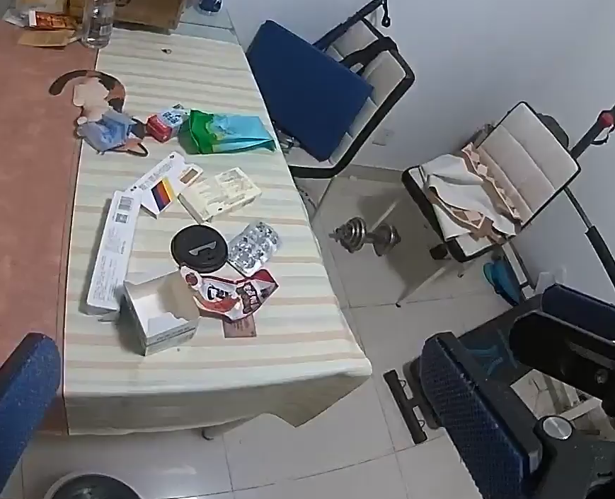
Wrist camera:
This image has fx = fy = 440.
- green bag position in the image: (x=226, y=131)
- greater camera distance (the table at (x=207, y=357), the spot at (x=179, y=99)): the spot at (x=179, y=99)
- distance from the spot at (x=33, y=49) to the spot at (x=274, y=70): 821 mm
- open white box position in the image: (x=158, y=316)
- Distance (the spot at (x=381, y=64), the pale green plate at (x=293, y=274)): not found
- lens-to-black lid distance: 678 mm
